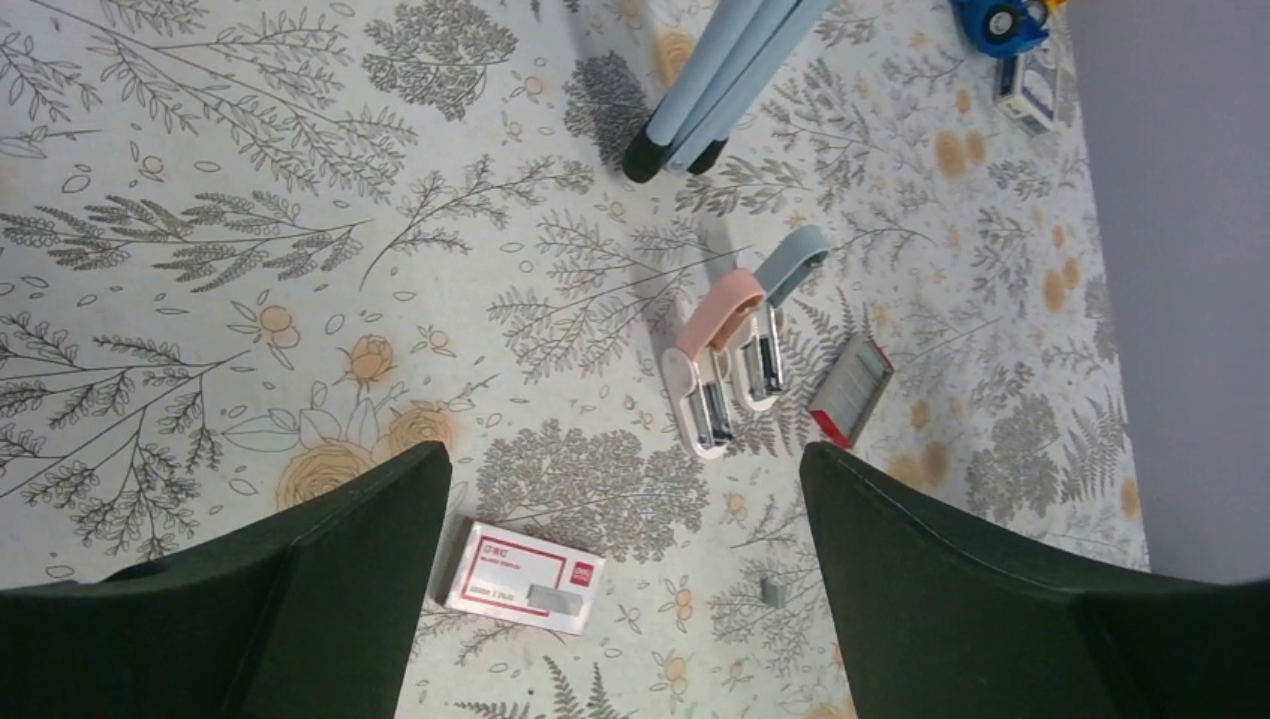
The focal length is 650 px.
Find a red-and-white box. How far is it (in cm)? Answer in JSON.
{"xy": [526, 580], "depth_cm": 28.2}
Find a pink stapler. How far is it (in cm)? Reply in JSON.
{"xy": [694, 360], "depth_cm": 32.4}
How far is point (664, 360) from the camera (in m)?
0.341
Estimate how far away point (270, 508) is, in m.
0.245
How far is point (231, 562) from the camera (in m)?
0.075
